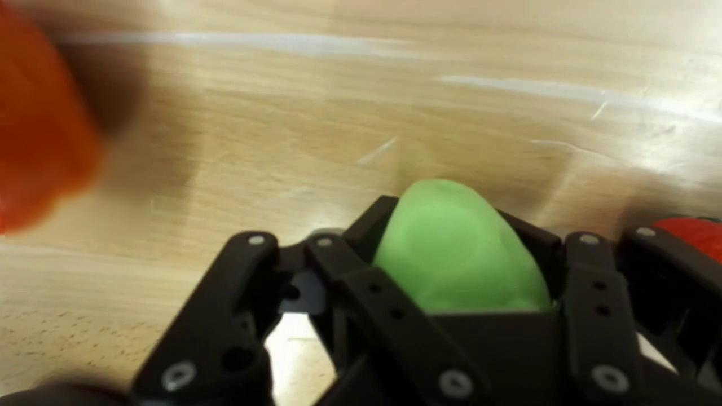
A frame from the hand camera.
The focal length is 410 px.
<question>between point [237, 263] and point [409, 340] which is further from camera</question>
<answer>The farther one is point [237, 263].</answer>
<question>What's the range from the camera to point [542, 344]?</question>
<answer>Point [542, 344] sits about 3.4 in away.</answer>
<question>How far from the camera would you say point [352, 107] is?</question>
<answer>I'd estimate 6.0 in.</answer>
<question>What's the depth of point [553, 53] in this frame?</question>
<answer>The depth is 5.3 in.</answer>
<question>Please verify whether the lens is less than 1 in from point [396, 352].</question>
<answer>no</answer>
